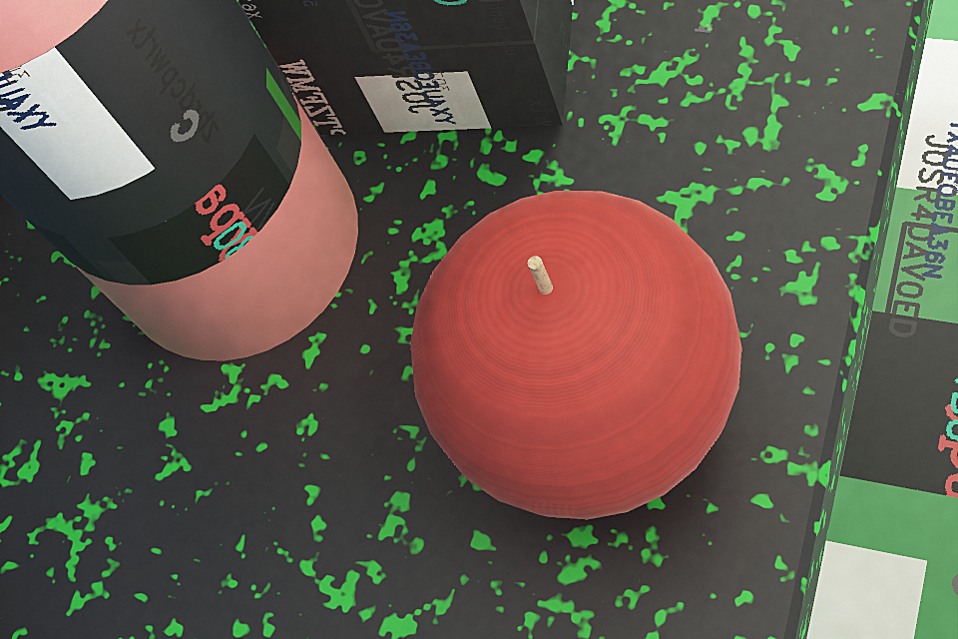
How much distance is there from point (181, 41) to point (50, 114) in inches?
1.04

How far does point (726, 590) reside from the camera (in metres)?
0.302

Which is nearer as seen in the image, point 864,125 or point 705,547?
point 705,547

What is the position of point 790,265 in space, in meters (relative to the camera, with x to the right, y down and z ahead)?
(0.067, -0.012, 0.328)

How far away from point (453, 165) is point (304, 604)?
10.7 centimetres

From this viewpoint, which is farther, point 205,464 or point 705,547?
point 205,464

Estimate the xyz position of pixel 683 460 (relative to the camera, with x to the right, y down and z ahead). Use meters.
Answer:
(0.037, 0.026, 0.282)

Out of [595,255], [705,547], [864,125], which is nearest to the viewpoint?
[595,255]

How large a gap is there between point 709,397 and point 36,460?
161mm

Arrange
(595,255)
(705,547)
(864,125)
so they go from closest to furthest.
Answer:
1. (595,255)
2. (705,547)
3. (864,125)

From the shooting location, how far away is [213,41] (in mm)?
279

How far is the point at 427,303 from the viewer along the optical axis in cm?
28.8

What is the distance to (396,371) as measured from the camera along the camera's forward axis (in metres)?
0.339

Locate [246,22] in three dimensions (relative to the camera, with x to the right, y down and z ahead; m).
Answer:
(-0.045, -0.058, 0.300)

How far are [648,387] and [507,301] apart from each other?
29mm

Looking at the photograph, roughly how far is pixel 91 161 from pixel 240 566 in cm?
9.9

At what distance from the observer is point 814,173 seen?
1.101 ft

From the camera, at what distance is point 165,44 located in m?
0.265

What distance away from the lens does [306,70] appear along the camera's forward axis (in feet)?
1.129

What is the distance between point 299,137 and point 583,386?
0.092 meters

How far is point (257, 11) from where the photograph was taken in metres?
0.325

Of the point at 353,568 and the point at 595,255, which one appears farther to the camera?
the point at 353,568

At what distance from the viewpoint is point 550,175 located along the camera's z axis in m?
0.351
